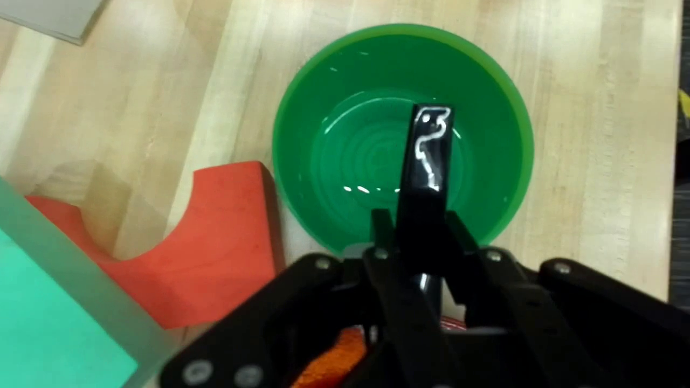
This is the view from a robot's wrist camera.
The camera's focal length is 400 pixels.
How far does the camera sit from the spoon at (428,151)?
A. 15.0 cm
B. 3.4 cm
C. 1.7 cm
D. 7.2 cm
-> A.
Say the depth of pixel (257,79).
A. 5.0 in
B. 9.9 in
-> B.
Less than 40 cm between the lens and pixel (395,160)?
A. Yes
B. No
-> A.
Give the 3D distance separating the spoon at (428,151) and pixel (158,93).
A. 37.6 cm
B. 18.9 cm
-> B.
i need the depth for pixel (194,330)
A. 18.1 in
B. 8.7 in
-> B.
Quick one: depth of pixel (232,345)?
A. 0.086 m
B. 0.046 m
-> A.
